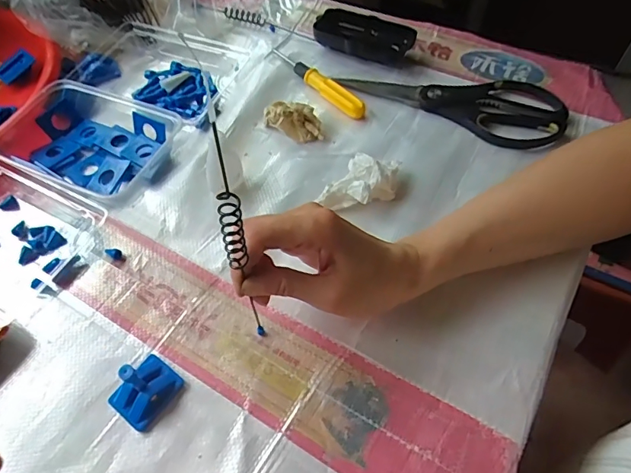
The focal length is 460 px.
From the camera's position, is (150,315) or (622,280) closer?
(150,315)

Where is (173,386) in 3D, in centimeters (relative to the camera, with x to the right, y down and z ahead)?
(-10.0, 10.6, 32.1)

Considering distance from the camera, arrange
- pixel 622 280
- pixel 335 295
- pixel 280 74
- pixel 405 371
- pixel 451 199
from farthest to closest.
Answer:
pixel 622 280, pixel 280 74, pixel 451 199, pixel 405 371, pixel 335 295

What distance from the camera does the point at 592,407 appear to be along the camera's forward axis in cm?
42.9

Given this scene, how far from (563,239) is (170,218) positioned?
0.314 meters

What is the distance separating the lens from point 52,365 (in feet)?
1.082

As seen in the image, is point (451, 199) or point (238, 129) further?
point (238, 129)

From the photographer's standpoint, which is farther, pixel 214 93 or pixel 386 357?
pixel 214 93

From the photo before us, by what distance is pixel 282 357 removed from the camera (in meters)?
0.333

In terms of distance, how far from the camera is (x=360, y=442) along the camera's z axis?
301mm

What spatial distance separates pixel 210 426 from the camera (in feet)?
1.007

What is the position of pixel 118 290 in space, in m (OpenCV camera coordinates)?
(-0.160, 0.044, 0.366)

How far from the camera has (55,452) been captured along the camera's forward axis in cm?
29.4

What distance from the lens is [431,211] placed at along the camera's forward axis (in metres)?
0.415

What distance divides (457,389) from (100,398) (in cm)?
24.6

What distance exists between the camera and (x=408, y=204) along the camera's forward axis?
41.2 centimetres

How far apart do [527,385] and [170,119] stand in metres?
0.368

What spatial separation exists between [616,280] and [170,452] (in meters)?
0.658

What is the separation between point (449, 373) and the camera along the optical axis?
328 mm

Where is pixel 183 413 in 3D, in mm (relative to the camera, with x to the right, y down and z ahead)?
(-91, 121, 312)

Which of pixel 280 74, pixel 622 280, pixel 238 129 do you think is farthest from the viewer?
pixel 622 280

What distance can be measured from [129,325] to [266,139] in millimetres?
222

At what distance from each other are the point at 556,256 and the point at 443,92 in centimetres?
20.0
